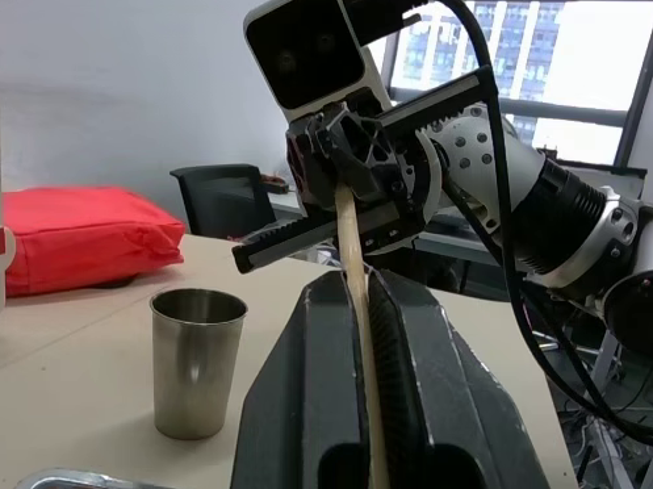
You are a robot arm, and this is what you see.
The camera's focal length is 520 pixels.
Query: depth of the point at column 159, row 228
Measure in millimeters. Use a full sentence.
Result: Seen from the camera, the point at column 159, row 228 lies at a depth of 609 millimeters.
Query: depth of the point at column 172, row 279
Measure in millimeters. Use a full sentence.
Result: Seen from the camera, the point at column 172, row 279 lies at a depth of 634 millimeters.
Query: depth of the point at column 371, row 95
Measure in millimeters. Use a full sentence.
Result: Seen from the camera, the point at column 371, row 95 lies at a depth of 222 millimeters.
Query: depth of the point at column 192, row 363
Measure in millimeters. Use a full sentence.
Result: Seen from the camera, the point at column 192, row 363 lies at a depth of 323 millimeters.
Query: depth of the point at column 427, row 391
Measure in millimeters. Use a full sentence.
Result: Seen from the camera, the point at column 427, row 391 lies at a depth of 62 millimeters.
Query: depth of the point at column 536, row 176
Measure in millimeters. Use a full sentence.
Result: Seen from the camera, the point at column 536, row 176 lies at a depth of 284 millimeters.
